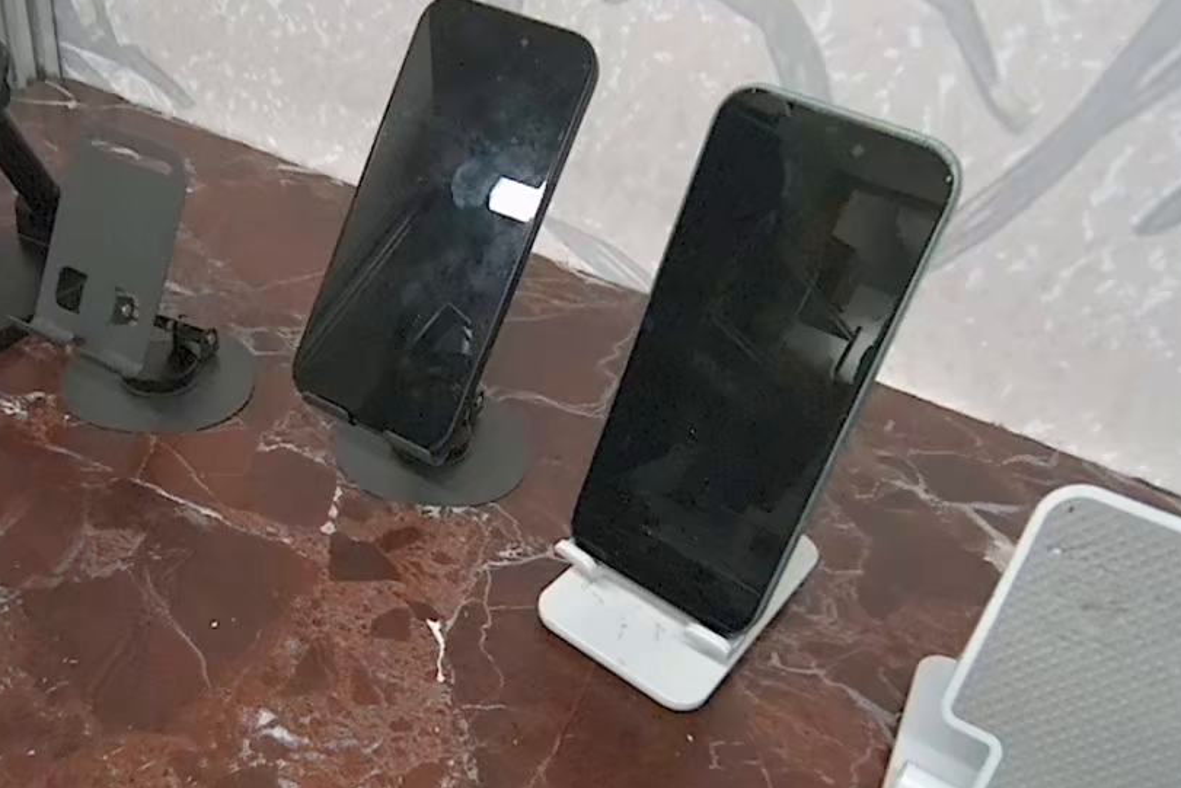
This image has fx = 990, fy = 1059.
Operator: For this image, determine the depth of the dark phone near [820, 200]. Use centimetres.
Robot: 27.5 centimetres
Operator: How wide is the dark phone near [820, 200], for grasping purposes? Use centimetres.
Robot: 6.9 centimetres
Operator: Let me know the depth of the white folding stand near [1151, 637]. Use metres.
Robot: 0.244 metres
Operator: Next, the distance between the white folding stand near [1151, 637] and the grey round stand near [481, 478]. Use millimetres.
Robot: 234 millimetres
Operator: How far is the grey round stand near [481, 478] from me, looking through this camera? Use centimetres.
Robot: 40.9 centimetres
